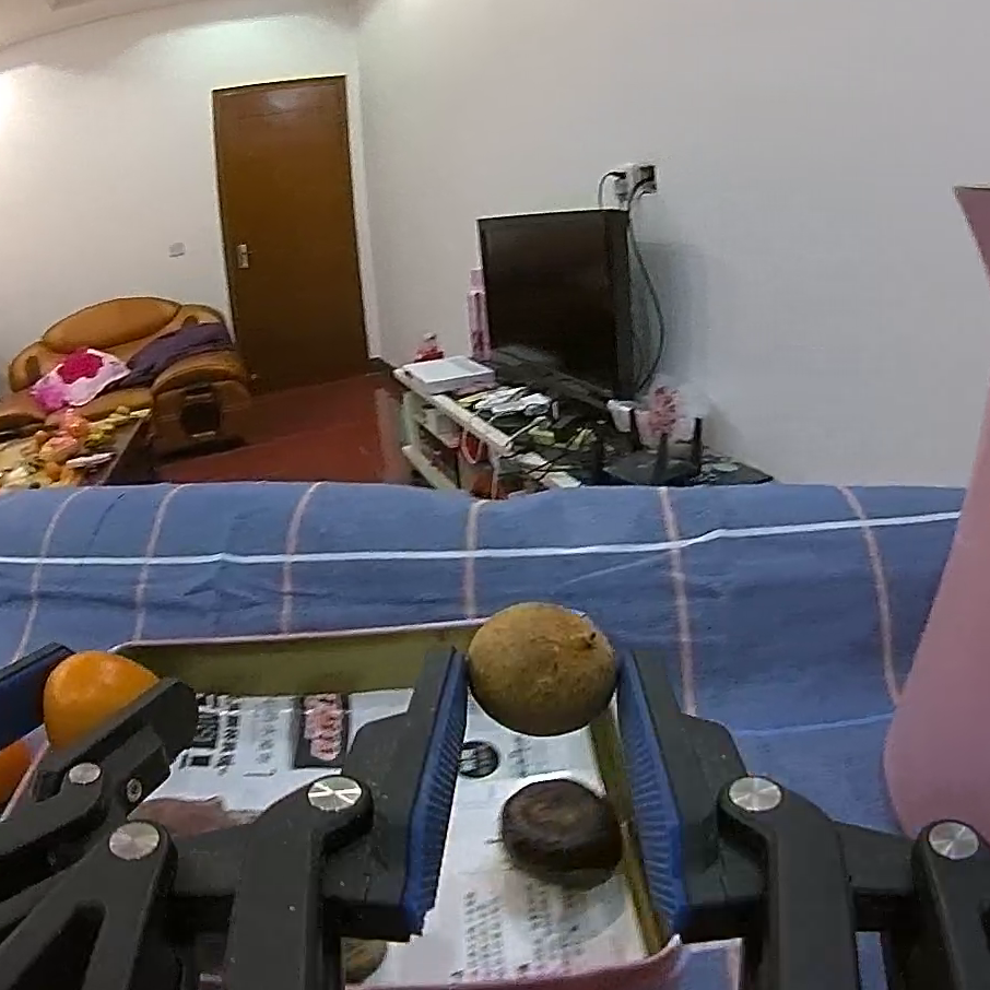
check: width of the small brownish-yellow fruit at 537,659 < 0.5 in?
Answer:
No
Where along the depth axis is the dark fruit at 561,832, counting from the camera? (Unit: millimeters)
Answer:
It's roughly 180 mm from the lens.
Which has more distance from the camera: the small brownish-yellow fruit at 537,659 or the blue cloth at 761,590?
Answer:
Probably the blue cloth.
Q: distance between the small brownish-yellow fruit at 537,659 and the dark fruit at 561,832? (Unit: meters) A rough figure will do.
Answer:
It comes to 0.10 m.
